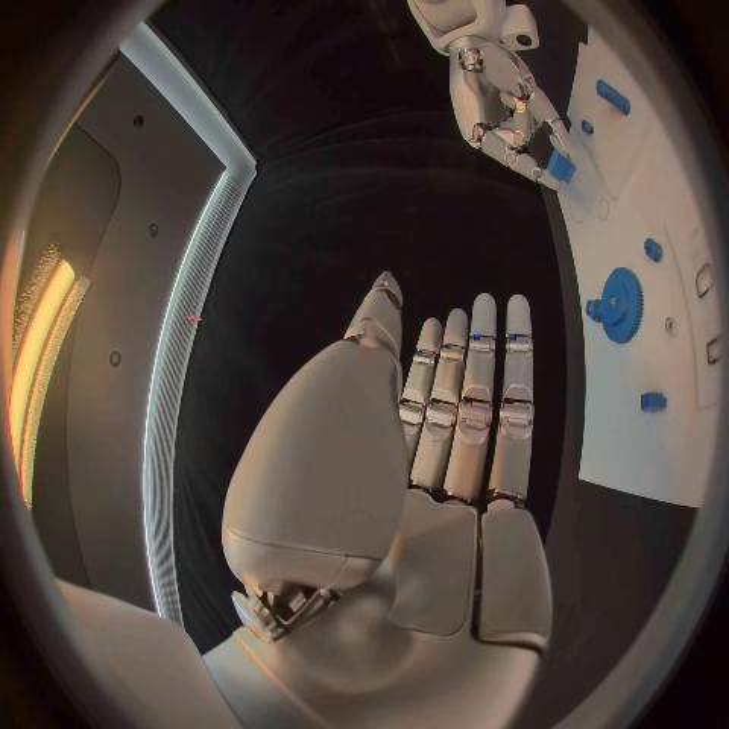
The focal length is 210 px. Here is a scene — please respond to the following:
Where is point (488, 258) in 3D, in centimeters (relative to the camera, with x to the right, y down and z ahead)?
(33.6, -23.7, 49.1)

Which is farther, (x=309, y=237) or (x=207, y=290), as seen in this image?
(x=207, y=290)

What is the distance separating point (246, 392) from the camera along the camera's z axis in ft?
2.22

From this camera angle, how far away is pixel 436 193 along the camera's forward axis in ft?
1.93

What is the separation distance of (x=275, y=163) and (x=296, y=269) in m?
0.90

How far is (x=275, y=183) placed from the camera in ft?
3.09

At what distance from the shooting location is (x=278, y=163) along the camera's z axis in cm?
100.4

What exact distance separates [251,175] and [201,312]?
0.85m

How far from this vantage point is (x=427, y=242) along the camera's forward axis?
22.01 inches

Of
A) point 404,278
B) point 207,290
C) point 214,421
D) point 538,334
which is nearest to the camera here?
point 538,334

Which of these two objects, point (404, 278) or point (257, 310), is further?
point (257, 310)

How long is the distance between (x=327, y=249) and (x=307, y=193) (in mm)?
356

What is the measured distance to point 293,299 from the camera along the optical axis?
0.68 m

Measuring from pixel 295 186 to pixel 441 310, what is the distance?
89.1 cm

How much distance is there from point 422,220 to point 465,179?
232 mm

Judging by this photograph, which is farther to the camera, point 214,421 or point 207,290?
point 207,290

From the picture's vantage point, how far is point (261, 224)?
0.87m

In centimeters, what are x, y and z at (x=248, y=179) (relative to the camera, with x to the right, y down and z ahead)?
(-82.7, -103.1, 107.5)

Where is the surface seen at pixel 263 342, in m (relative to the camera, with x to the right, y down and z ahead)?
(-0.375, -0.066, 0.692)

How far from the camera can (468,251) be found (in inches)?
20.22

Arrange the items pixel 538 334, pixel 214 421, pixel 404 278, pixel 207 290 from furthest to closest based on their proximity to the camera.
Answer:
pixel 207 290 > pixel 214 421 > pixel 404 278 > pixel 538 334

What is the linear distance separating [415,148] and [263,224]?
0.76m

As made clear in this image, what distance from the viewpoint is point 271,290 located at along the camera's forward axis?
0.73 metres
